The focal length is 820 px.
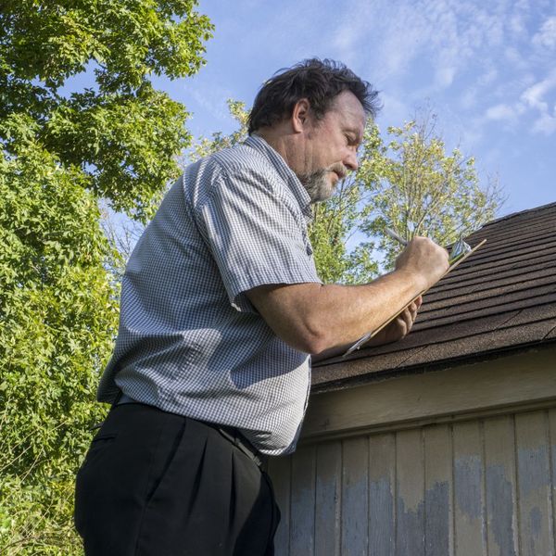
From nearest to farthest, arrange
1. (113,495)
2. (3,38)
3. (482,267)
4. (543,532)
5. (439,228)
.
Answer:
(113,495) → (543,532) → (482,267) → (3,38) → (439,228)

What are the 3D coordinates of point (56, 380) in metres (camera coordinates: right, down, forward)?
(-3.07, 1.42, 11.34)

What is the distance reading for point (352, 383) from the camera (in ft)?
11.6

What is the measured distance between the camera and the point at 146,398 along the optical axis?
2.15 meters

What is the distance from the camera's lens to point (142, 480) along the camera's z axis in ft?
6.68

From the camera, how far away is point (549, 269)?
427 centimetres

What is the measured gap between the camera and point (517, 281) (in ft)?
14.0

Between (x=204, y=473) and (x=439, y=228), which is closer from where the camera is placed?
(x=204, y=473)

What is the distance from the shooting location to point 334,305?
2.13 m

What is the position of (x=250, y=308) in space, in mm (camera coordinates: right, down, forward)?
(-72, 79, 2154)

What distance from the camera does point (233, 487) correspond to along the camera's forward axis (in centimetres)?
216

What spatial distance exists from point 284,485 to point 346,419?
53 cm

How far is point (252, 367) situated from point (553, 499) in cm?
147

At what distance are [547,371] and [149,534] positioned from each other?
5.80ft

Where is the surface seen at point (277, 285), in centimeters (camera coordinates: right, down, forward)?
(0, 2, 212)

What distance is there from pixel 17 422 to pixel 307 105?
30.4ft

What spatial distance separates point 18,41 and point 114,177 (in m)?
2.75

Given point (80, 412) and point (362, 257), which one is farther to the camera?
point (362, 257)

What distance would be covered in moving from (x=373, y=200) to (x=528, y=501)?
71.8 feet

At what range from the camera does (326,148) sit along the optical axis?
2576 mm

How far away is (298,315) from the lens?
2094mm

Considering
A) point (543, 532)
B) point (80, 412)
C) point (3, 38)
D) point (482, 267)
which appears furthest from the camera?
point (3, 38)

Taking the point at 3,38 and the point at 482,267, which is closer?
the point at 482,267
